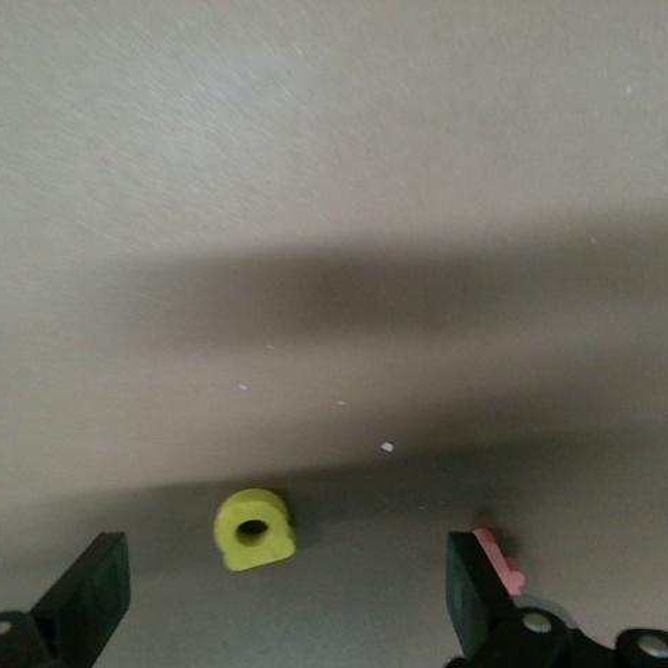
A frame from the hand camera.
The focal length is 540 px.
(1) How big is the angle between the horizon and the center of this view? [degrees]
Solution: Approx. 76 deg.
